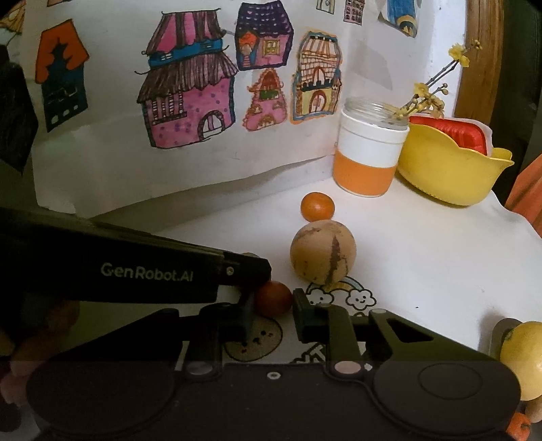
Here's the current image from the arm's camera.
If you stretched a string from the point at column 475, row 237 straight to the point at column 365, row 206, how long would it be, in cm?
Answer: About 16 centimeters.
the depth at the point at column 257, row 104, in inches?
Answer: 8 inches or so.
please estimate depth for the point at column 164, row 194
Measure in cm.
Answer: The camera is 20 centimeters from the point at column 164, row 194.
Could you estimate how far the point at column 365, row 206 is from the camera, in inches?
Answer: It's roughly 11 inches from the lens.
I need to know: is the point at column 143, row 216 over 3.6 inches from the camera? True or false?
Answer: true
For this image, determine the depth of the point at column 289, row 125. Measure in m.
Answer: Estimated at 0.24 meters.
